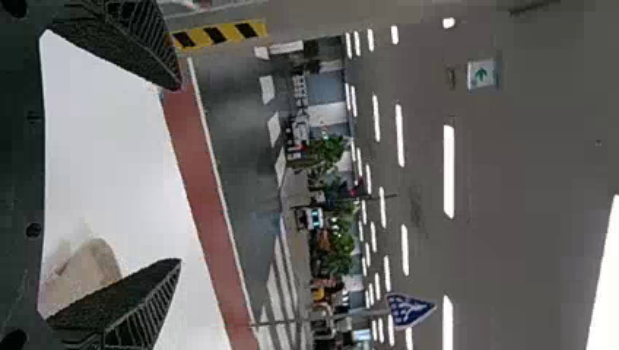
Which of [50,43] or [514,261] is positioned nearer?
[50,43]

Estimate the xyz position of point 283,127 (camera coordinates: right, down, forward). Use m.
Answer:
(-0.748, -1.340, 9.210)

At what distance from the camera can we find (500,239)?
318.3cm

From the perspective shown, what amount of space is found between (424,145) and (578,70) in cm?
322.7

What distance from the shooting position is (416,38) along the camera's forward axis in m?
4.856

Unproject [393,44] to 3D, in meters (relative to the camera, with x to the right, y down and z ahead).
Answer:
(1.636, -2.530, 6.157)

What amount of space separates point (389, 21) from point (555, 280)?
2.369 m

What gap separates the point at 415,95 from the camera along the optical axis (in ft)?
17.244

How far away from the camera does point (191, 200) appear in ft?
8.065

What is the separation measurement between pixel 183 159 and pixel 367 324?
10.257 meters

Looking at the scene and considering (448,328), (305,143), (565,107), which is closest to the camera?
(565,107)

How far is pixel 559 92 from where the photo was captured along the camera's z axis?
84.10 inches

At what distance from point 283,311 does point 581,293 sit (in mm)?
4213

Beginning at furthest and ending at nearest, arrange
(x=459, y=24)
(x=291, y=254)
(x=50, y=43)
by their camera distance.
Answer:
1. (x=291, y=254)
2. (x=459, y=24)
3. (x=50, y=43)

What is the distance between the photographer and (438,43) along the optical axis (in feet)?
13.290

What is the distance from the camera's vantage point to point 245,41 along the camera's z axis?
2.115m

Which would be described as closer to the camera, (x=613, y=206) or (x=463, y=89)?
(x=613, y=206)

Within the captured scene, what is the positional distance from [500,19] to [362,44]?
7.132 m

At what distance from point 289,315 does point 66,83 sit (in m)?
6.272

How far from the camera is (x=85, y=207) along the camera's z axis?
0.968 ft

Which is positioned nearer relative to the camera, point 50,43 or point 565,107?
point 50,43

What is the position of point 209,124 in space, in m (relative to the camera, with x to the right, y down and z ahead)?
(-0.976, -0.478, 3.079)

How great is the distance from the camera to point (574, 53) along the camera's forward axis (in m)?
1.977
